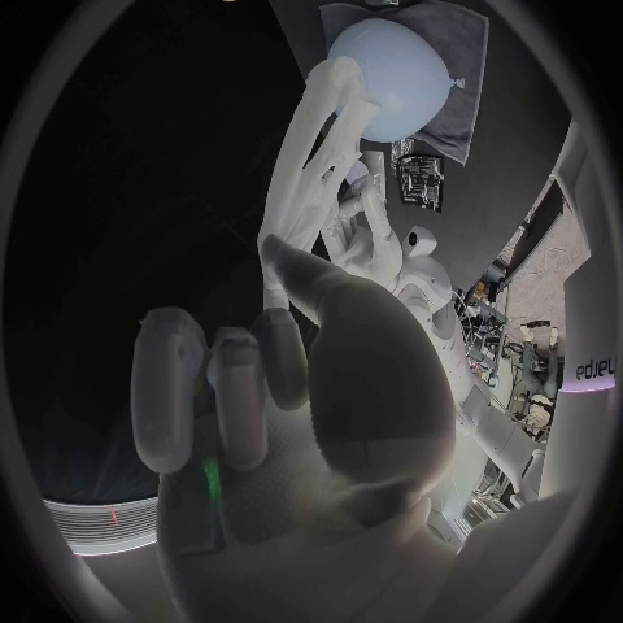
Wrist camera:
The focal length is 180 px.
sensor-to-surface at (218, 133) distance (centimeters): 38.6
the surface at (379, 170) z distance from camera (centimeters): 41.5
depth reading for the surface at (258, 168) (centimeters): 56.0
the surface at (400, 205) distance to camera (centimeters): 47.6
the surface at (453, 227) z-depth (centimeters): 39.8
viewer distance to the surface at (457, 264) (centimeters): 49.1
